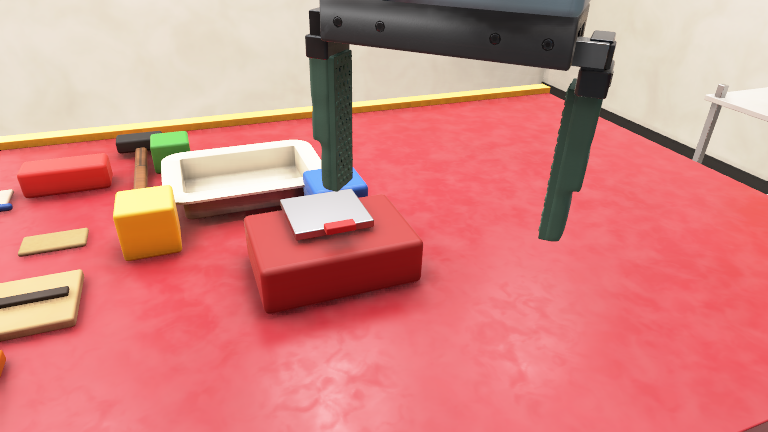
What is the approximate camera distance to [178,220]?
818 millimetres

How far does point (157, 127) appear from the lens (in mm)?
1183

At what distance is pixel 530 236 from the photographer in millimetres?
847

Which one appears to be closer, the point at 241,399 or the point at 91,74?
the point at 241,399

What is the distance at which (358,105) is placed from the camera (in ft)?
4.413

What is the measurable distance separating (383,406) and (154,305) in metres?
0.336

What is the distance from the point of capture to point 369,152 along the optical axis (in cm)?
112.8

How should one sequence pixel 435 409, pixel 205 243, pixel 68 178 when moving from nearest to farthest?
pixel 435 409 < pixel 205 243 < pixel 68 178

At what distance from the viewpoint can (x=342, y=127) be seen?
28.2 centimetres

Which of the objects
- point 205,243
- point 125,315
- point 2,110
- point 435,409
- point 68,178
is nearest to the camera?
point 435,409

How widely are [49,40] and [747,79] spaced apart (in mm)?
3938

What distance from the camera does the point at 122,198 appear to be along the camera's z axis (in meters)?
0.760

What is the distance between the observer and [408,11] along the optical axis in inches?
8.57

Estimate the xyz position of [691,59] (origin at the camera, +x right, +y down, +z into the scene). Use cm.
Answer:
(184.4, -93.8, 312.7)

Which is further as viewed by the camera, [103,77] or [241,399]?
[103,77]

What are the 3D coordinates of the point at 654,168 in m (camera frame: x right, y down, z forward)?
(0.566, -0.099, 1.090)

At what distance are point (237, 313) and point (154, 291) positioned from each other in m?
0.129

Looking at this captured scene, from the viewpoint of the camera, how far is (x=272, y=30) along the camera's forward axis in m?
3.453

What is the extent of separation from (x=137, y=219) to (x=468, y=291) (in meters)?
0.473

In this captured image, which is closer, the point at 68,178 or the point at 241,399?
the point at 241,399

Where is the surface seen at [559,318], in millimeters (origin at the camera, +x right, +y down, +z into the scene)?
(227, 133, 675)

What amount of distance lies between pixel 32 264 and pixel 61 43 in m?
2.904

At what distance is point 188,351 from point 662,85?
3.539 meters
